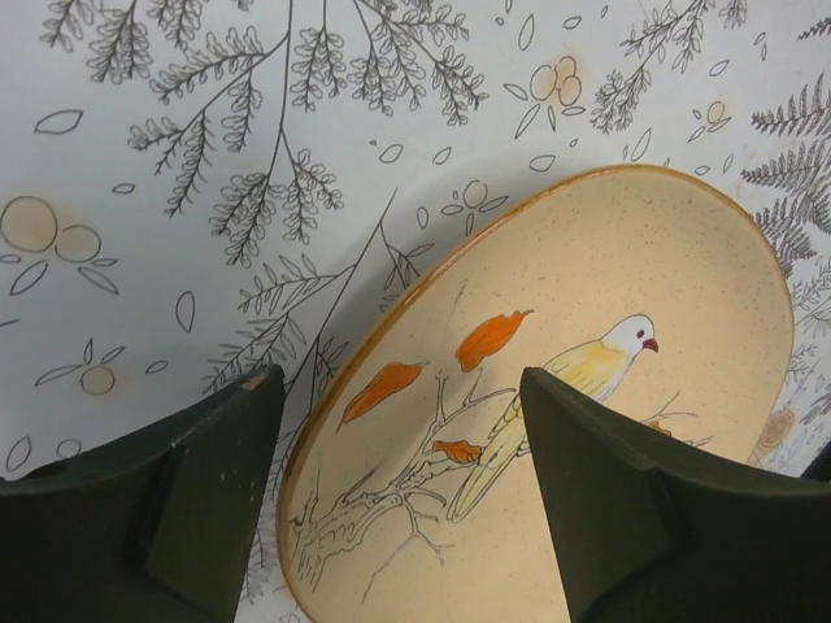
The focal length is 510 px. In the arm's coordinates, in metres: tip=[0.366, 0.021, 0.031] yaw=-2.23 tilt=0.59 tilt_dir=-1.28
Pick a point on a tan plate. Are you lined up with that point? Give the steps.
Tan plate: pixel (630, 282)
Spot straight below the gripper: (400, 377)
Offset right in the image ~ 0.082 m
Offset up in the image ~ 0.019 m
Image right, in the arm's axes = (cos(yaw), sin(yaw)) = (cos(-2.23), sin(-2.23)) = (-0.612, -0.790)
Image up, in the arm's axes = (-sin(yaw), cos(yaw)) = (0.790, -0.612)
Move = offset right * image right + offset up * image up = 0.082 * (-0.612, -0.790) + 0.019 * (0.790, -0.612) = (-0.035, -0.076) m
Target = tip + move = (0.366, 0.021) + (-0.035, -0.076) = (0.331, -0.055) m
Length of the move = sqrt((-0.035)**2 + (-0.076)**2) = 0.084 m
Lined up (within 0.02 m)? 0.084 >= 0.02, so no
